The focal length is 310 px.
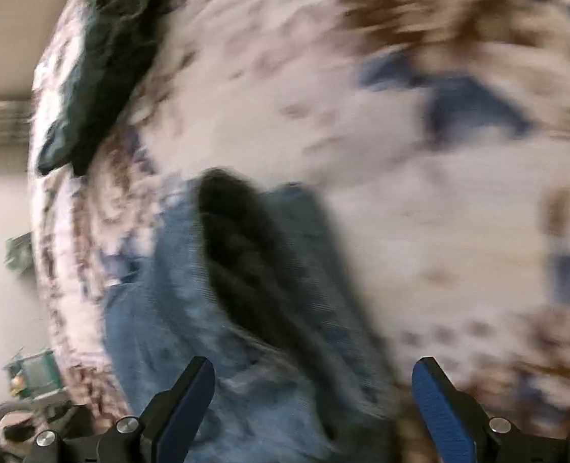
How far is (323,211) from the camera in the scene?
0.581 feet

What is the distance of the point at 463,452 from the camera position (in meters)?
0.055

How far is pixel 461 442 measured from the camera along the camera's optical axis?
5.8cm

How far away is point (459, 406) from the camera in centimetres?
6.9

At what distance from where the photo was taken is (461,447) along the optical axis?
2.26 inches

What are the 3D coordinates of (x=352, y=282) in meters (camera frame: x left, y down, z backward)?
(-0.037, 0.028, -0.168)

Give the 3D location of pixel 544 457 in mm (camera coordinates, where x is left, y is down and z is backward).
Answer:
(-67, 56, -43)

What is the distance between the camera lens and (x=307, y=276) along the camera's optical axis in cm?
16.6

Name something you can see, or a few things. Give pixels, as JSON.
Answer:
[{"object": "pants", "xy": [264, 431]}, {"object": "cloth", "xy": [112, 61]}]

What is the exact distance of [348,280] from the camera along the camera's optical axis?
0.168m

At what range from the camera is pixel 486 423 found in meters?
0.060
